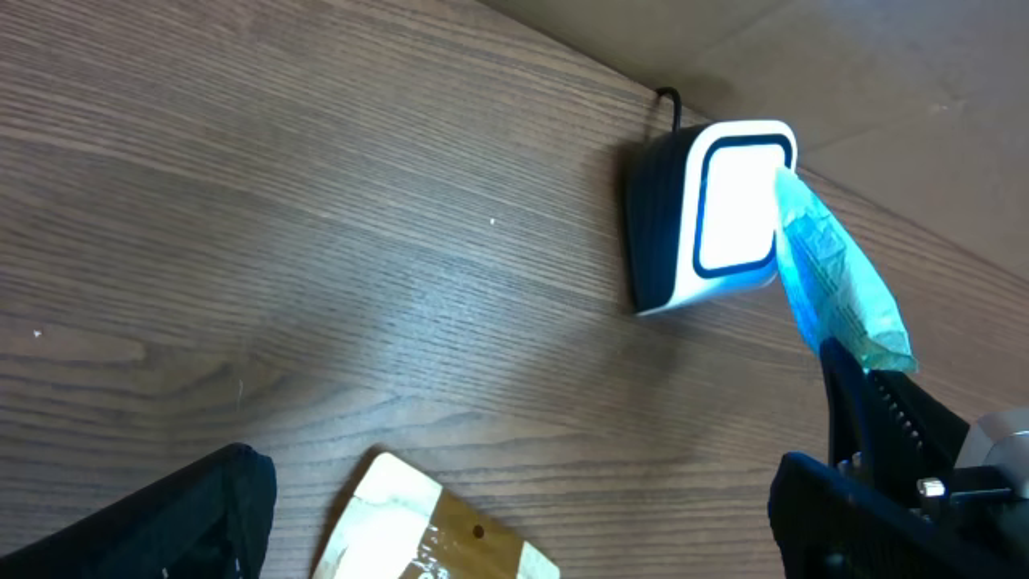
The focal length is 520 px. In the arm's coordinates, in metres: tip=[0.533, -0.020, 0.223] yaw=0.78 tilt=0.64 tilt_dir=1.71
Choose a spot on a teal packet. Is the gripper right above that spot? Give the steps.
Teal packet: pixel (838, 291)
Spot straight below the gripper: (355, 363)
Offset right in the picture ≈ 0.213 m
Offset up in the picture ≈ 0.041 m
Picture right, in the arm's axes = (cos(yaw), sin(yaw)) = (cos(0.78), sin(0.78)) = (0.711, 0.703)
Picture up, in the arm's axes = (-sin(yaw), cos(yaw)) = (-0.703, 0.711)
Move = offset right × picture right + offset up × picture up = 0.213 × (0.711, 0.703) + 0.041 × (-0.703, 0.711) = (0.123, 0.179) m
New position = tip + move = (0.533, -0.020) + (0.123, 0.179) = (0.656, 0.159) m
Length of the move = √(0.123² + 0.179²) = 0.217 m
Lined up (within 0.02 m)? 0.217 ≥ 0.02, so no
